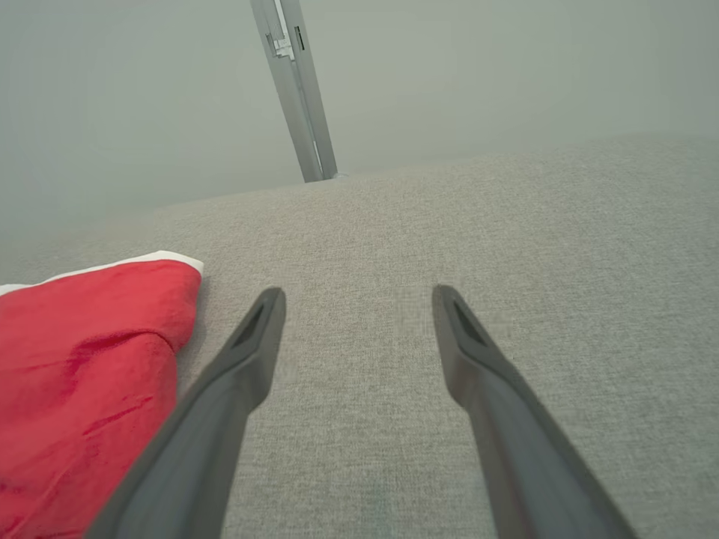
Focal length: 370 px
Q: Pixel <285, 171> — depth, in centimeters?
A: 74.1 cm
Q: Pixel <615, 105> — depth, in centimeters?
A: 62.9 cm
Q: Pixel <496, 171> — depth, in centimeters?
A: 36.3 cm
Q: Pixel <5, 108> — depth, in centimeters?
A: 68.3 cm
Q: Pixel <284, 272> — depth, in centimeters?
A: 27.5 cm
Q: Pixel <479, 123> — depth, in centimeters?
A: 66.4 cm
